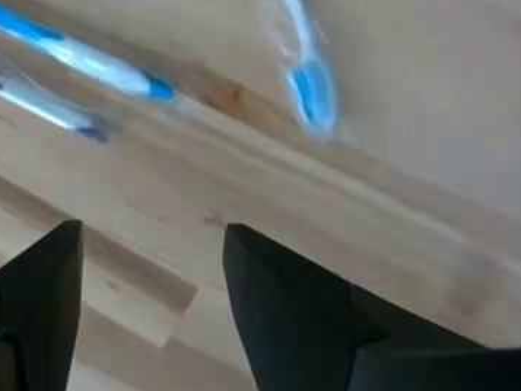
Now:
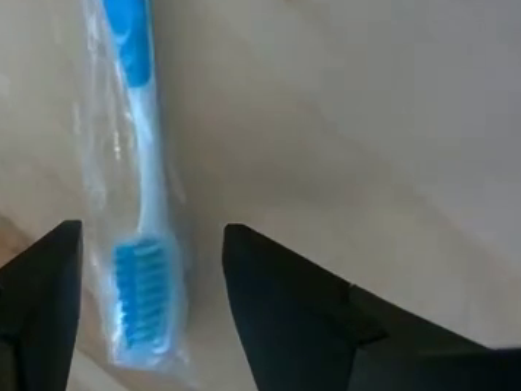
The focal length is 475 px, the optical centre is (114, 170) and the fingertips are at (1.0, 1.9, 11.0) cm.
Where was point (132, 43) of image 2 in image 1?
out of view
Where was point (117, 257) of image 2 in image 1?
[294, 73]
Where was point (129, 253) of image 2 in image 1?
[300, 72]
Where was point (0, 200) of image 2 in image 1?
[218, 69]
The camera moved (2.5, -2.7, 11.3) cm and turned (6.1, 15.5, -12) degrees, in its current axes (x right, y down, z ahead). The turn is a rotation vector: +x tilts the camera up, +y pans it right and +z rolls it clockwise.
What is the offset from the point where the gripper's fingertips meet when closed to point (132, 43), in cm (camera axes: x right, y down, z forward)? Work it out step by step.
Match in image 1: out of view, so can't triangulate
Depth by eye ≈ 11.5 cm
Right of the camera = (x − centre x) × depth / focal length = (132 − 114) × 11.5 / 475 = 0.4 cm
Down from the camera = (y − centre y) × depth / focal length = (43 − 170) × 11.5 / 475 = -3.1 cm
Offset = (right, down, depth) − fingertips = (0.4, -3.1, 11.5) − (1.0, 1.9, 11.0) = (-0.6, -5.0, 0.5) cm
Between the fingers? no
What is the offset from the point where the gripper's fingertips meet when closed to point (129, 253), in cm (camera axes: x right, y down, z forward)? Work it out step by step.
Match in image 1: (300, 72)
Lens distortion: small
With the camera's turn undone = (300, 72) rotated by (-6.1, -15.5, 12) degrees = (172, 153)
Shift in y = 153 − 253 = -100 px
Pixels from centre = 153 − 170 = -17 px
Depth = (focal length × move down − pixels from centre × move ahead) / shift = (475 × (-2.7) − (-17) × 11.3) / (-100) = (-1282.5 − (-192.1)) / (-100) = -1090.4 / (-100) = 10.9 cm
Right of the camera = (x − centre x) × depth / focal length = (129 − 114) × 10.9 / 475 = 0.3 cm
Down from the camera = (y − centre y) × depth / focal length = (253 − 170) × 10.9 / 475 = 1.9 cm
Offset = (right, down, depth) − fingertips = (0.3, 1.9, 10.9) − (1.0, 1.9, 11.0) = (-0.7, 0.0, -0.1) cm
Between the fingers? yes
